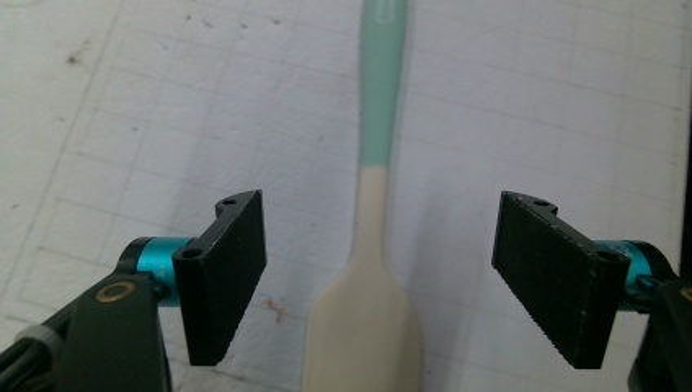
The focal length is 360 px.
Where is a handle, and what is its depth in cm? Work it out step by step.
Pixel: (382, 36)
Edges: (361, 81), (399, 84)
Size in pixels = sqrt((399 - 361)**2 + (84 - 81)**2) = 38 px
Actual size ~ 1.6 cm
Distance from the camera = focal length * actual size / size in pixels = 360 * 1.6 / 38 = 15.2 cm
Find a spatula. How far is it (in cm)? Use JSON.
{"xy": [364, 345], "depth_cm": 13.2}
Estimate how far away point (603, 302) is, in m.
0.064
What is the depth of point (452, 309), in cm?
13.4
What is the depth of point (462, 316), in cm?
13.3
